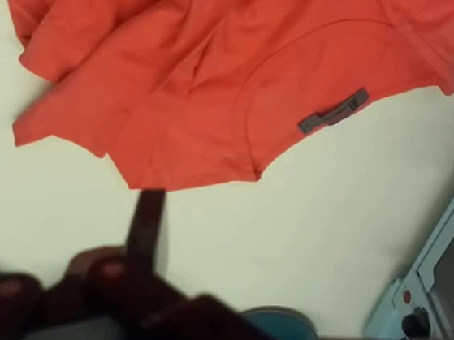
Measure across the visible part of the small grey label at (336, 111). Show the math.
Actual span ~ 6.5 cm
Opposite edges: (301, 131), (368, 95)
Span in the image = sqrt((368 - 301)**2 + (131 - 95)**2) = 76 px
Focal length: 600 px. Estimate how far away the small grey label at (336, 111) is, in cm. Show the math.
Depth = focal length * actual span / span in the image = 600 * 6.5 / 76 = 51.3 cm
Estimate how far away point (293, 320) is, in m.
0.702
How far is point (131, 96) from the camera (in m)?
0.487
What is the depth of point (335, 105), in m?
0.523
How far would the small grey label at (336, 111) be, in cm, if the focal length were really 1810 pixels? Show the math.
Depth = focal length * actual span / span in the image = 1810 * 6.5 / 76 = 154.8 cm
